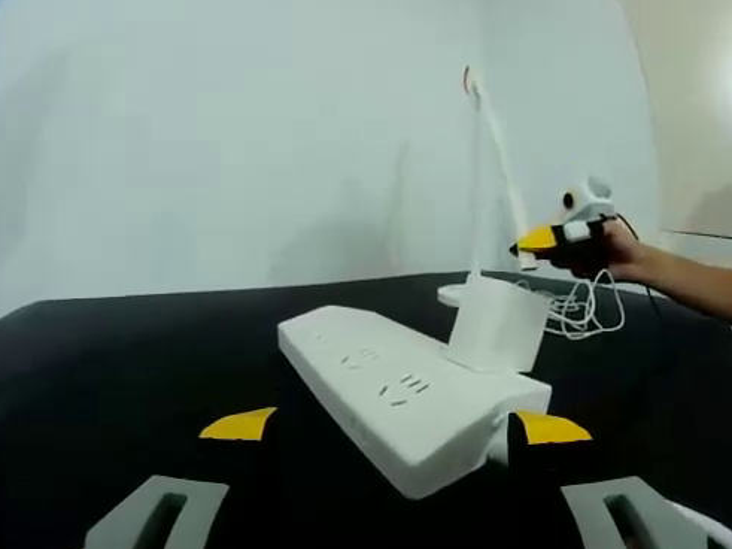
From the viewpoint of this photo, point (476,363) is 17.6 cm away.
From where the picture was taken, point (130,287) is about 48.4 cm away.
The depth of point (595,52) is 51.7 cm.
